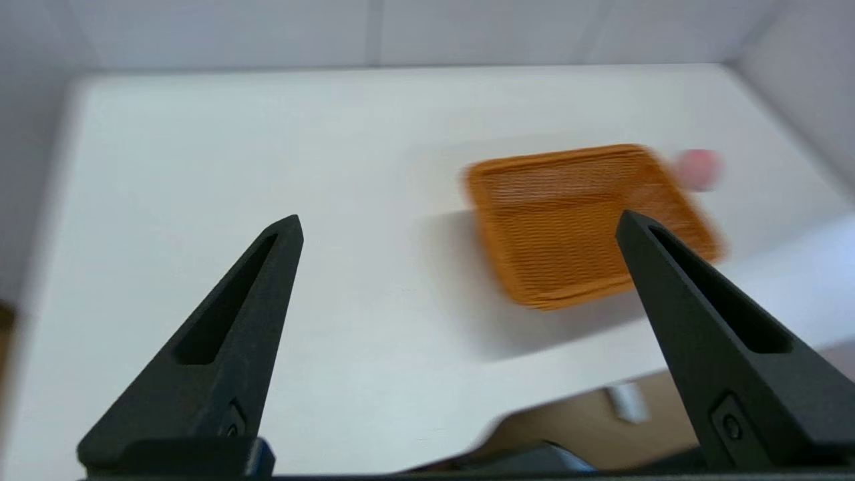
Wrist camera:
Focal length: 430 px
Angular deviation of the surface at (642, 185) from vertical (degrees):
8 degrees
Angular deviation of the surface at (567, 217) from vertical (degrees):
88 degrees
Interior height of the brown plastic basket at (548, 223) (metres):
0.080 metres
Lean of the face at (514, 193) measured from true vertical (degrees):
15 degrees
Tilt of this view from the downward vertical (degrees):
34 degrees
